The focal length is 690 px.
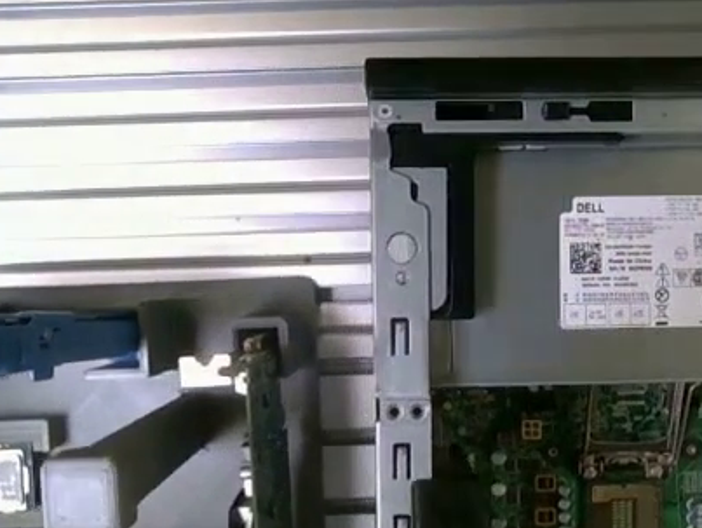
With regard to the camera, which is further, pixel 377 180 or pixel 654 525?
pixel 654 525

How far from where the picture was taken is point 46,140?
39.1 cm

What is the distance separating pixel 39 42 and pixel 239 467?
25.5cm

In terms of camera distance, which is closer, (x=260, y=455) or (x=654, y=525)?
(x=260, y=455)

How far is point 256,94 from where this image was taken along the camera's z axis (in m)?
0.384

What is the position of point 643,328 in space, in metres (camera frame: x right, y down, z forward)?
(0.095, 0.021, 0.217)

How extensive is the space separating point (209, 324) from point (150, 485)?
11.1cm

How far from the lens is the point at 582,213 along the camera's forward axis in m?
0.219

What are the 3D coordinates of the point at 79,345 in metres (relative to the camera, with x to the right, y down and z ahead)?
(-0.111, 0.034, 0.286)

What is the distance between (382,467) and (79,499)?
0.110m

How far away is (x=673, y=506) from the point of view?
13.89 inches

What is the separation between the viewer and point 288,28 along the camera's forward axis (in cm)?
38.4

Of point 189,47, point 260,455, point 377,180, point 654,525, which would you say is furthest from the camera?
point 189,47

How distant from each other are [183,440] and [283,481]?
0.175 ft

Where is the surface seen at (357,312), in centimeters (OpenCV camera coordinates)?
(0.4, 2.7, 37.8)

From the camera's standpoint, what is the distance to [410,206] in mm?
207

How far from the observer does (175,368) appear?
1.226 ft

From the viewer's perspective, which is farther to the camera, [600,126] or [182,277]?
[182,277]

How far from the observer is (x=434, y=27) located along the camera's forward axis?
378mm

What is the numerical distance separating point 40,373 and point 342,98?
0.211 metres

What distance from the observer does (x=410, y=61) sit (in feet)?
0.693

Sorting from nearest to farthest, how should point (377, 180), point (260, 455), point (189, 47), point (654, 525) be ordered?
point (377, 180) → point (260, 455) → point (654, 525) → point (189, 47)

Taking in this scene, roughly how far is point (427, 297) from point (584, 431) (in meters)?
0.196
